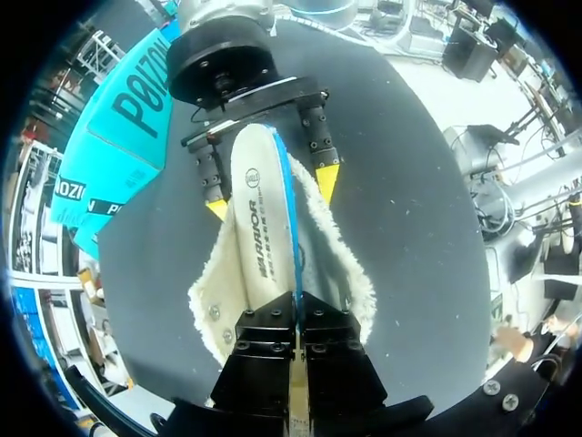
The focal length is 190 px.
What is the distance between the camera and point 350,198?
7.04 inches

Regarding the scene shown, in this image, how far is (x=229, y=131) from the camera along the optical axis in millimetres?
151

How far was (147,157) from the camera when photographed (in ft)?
0.65

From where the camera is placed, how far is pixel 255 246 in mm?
117

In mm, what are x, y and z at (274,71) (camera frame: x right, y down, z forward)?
(-16, -109, 104)

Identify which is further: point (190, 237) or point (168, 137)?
point (168, 137)

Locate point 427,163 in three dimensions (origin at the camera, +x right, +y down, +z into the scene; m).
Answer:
(0.145, -0.068, 0.169)

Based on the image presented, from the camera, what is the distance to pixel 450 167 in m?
0.16

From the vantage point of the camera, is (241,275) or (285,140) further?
(285,140)

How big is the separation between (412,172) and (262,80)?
167mm

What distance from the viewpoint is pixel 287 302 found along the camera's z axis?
3.70 inches

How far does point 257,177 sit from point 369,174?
0.389 feet

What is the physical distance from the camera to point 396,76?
0.633ft

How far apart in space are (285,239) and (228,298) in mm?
49

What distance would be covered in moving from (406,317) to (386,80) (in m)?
0.30

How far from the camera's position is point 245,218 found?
121mm

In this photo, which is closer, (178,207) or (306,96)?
(306,96)

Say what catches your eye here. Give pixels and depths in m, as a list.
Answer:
- insole (259, 237): 0.115 m
